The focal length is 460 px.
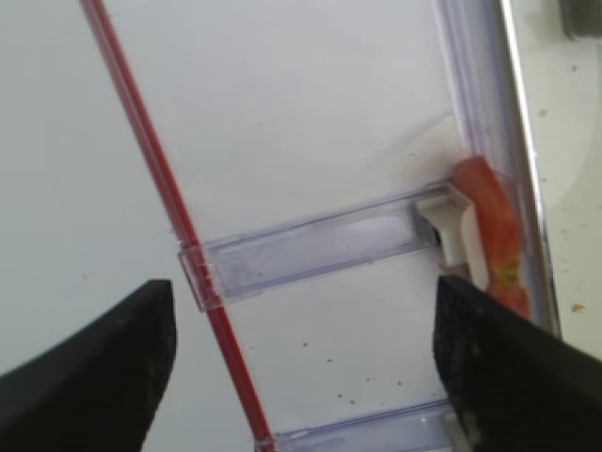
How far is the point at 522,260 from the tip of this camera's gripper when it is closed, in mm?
128

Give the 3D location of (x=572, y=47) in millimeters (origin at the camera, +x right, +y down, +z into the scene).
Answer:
(132, -76, 226)

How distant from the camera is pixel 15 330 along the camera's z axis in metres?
0.28

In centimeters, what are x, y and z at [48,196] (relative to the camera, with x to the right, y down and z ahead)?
(-13.9, -0.4, 25.5)

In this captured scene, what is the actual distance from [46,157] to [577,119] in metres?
0.28

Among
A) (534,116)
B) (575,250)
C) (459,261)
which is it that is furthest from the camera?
(575,250)

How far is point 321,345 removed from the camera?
0.924 ft

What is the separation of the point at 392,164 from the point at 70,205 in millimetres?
178

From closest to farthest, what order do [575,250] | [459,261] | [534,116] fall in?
[459,261], [534,116], [575,250]

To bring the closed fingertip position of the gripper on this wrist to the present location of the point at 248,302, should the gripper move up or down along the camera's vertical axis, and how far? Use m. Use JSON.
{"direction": "down", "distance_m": 0.031}

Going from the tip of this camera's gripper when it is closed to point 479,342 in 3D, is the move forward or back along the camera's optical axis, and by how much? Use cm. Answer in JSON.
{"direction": "back", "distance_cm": 2.7}

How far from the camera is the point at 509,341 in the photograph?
0.08 m

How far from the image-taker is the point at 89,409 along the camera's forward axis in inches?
2.99

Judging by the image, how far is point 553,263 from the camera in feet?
0.85

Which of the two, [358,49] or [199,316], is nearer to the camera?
[358,49]

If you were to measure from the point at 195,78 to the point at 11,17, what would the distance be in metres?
0.09

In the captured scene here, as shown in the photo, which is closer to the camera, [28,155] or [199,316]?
[28,155]

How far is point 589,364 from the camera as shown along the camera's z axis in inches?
2.98

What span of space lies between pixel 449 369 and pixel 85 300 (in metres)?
0.23

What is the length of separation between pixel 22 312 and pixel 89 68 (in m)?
0.15

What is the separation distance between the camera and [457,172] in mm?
219

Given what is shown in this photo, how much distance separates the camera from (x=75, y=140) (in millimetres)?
246

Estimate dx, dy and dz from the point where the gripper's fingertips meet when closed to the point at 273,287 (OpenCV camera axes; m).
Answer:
(-0.018, 0.021, 0.149)

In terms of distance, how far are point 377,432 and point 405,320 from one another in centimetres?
8.3

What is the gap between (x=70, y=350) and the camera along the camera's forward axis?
82mm

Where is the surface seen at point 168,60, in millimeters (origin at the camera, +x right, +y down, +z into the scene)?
(-67, -72, 233)

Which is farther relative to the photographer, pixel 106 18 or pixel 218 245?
pixel 218 245
